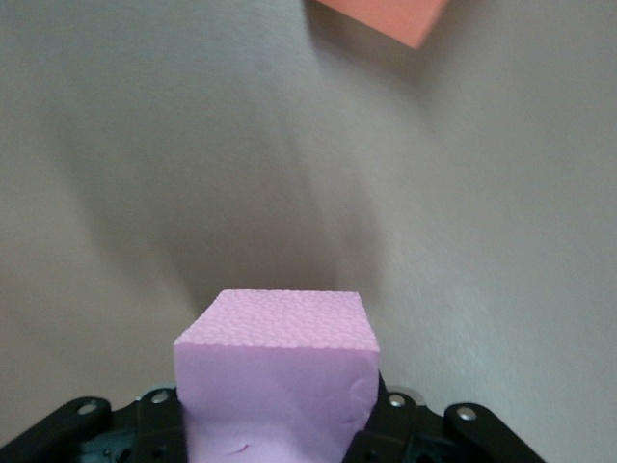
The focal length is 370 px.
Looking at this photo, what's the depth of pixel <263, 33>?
roughly 17.4 cm

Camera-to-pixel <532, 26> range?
roughly 16.4 cm

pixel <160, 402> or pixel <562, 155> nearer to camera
pixel <160, 402>

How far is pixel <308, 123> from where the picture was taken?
roughly 17.8 cm

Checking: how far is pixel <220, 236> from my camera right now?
roughly 18.9 cm

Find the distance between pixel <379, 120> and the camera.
roughly 17.5 cm

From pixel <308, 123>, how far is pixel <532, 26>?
roughly 10.7 cm

